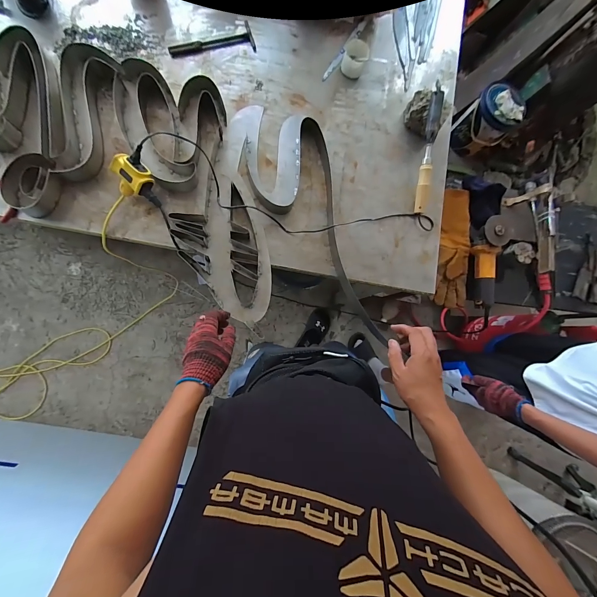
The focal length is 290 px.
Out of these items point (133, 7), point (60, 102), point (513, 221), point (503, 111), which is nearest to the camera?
point (60, 102)

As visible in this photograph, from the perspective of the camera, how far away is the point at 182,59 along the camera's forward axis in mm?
779

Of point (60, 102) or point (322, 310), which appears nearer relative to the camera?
point (60, 102)

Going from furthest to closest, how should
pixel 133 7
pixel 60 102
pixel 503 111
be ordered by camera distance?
pixel 503 111 > pixel 133 7 > pixel 60 102

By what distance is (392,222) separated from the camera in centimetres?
79.5

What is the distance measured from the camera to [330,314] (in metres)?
1.51

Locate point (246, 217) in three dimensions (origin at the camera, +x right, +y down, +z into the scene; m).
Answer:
(-0.129, -0.199, 0.721)

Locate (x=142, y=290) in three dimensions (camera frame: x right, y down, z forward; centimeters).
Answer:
(-74.5, -4.0, 139.1)

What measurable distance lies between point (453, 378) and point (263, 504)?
88.7 centimetres

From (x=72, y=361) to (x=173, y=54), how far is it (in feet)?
4.21

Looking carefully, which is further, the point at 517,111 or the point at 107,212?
the point at 517,111

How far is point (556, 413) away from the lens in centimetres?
67.1

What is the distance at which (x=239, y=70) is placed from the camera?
2.590 ft

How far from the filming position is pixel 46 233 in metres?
1.34

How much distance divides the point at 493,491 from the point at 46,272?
5.767 feet

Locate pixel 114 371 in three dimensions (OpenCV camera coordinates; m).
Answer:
(-0.851, 0.337, 1.337)

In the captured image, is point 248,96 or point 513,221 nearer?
point 248,96

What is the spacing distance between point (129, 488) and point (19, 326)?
4.590 feet

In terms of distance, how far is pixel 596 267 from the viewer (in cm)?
103.0

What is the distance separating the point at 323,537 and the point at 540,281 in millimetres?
1173

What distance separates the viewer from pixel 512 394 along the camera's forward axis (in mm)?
696

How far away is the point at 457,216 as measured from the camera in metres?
1.01

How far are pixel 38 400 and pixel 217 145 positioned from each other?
4.536 ft
